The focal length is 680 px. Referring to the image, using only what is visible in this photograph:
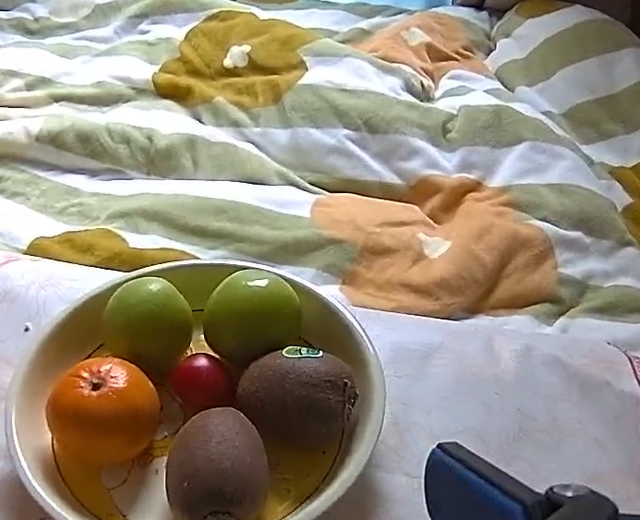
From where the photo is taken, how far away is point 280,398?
1.106 feet

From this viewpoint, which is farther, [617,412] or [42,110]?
[42,110]

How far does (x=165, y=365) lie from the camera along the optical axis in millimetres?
374

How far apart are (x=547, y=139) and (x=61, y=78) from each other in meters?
0.76

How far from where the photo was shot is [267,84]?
97.0 cm

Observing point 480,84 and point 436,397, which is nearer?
point 436,397

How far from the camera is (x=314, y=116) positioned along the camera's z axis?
90.8 centimetres

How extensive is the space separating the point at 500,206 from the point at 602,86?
36.7 cm

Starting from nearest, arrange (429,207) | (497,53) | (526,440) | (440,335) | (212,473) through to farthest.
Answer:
(212,473) → (526,440) → (440,335) → (429,207) → (497,53)

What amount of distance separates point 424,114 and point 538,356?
0.55 meters

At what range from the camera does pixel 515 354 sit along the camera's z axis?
0.42 metres

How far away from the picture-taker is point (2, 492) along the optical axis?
329mm

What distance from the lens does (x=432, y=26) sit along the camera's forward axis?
1191mm

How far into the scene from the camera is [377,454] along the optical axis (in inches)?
14.24

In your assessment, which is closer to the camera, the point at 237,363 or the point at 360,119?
the point at 237,363

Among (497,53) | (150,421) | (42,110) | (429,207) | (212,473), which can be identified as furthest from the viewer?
(497,53)

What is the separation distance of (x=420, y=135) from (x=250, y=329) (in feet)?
1.88

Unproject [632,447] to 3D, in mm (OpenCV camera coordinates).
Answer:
(185, 104, 360)

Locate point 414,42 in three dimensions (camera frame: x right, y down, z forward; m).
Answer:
(0.169, -0.370, 1.134)

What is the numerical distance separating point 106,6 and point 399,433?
1123 mm

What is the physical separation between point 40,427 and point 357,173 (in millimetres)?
586

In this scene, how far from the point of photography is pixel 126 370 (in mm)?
340

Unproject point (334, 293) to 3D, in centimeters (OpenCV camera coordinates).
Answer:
(1.5, 3.4, 70.8)
